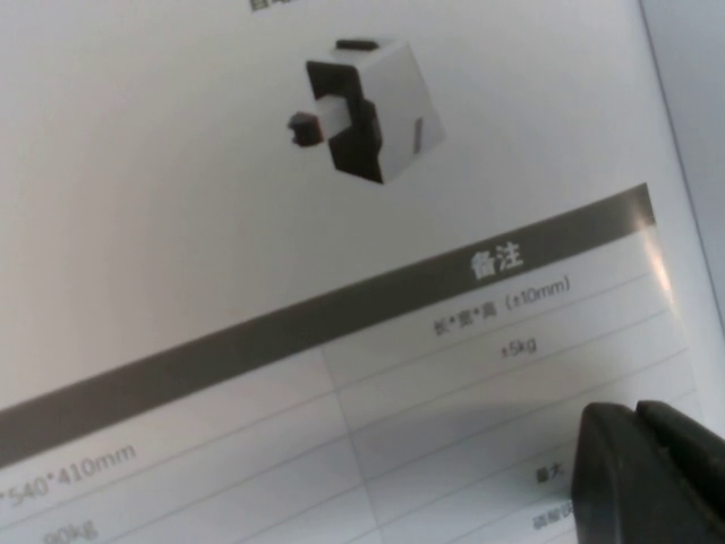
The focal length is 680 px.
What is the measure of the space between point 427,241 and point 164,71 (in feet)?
0.161

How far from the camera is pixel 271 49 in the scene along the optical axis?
0.350 ft

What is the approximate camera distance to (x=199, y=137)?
0.104 metres

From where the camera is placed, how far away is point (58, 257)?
99mm

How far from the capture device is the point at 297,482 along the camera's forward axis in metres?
0.110

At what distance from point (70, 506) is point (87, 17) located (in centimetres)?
7.1

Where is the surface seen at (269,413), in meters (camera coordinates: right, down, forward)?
(-0.014, 0.021, 0.108)

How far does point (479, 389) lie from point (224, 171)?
0.057m

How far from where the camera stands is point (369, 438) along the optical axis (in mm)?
113

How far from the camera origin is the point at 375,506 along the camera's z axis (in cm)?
11.4

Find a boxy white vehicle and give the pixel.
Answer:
(365,109)

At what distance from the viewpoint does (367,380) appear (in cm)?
11.3

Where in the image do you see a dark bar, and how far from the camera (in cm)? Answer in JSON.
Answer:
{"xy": [341, 329], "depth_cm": 11.1}

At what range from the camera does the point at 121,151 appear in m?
0.101

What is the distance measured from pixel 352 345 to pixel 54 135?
5.4 centimetres

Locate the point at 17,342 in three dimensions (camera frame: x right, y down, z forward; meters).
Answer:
(-0.048, 0.009, 0.098)
